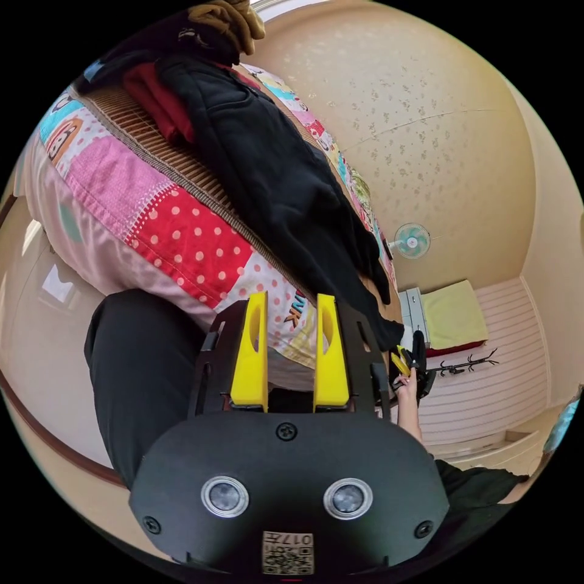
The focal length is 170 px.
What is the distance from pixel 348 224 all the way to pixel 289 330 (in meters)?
0.328

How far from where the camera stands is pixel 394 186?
1.470 meters

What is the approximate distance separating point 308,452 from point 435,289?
11.512 ft

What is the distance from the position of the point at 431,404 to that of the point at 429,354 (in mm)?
814

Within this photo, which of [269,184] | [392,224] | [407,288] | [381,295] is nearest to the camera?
[269,184]

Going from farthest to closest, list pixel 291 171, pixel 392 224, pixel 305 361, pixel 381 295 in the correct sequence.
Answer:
pixel 392 224
pixel 381 295
pixel 305 361
pixel 291 171

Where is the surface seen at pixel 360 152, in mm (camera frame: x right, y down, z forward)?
(668, -1474, 1292)

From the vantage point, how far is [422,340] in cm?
85.7

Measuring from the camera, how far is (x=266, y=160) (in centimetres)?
18.4

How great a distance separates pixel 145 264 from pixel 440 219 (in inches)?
103.06

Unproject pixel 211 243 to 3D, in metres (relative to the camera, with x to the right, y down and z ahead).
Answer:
(-0.089, -0.058, 0.166)

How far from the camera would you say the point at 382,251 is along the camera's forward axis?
59.82 inches

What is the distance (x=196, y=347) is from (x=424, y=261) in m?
2.912

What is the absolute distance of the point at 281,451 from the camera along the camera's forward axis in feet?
0.134

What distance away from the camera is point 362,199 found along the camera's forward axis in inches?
51.34

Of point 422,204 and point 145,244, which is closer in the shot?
point 145,244

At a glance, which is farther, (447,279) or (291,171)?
(447,279)

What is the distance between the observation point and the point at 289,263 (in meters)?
0.243

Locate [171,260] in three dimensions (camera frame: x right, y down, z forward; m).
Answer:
(-0.128, -0.039, 0.149)

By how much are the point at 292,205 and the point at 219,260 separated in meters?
0.127

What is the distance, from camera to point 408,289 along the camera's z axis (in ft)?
8.572

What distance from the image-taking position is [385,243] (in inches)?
70.65
